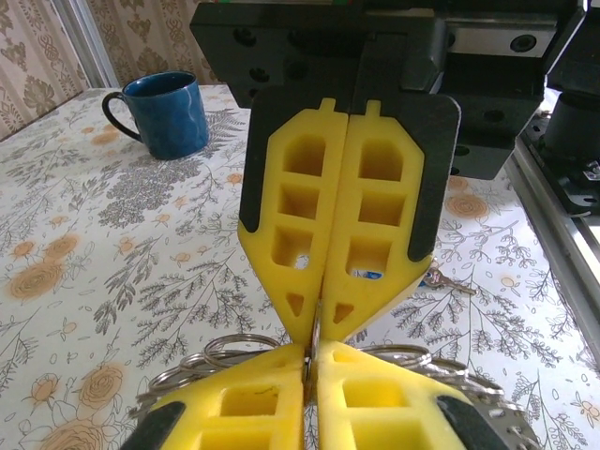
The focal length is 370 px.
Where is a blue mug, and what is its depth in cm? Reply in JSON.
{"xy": [170, 116], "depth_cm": 42.7}
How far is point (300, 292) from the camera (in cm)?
9.5
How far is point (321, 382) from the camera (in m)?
0.07
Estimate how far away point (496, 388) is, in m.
0.22
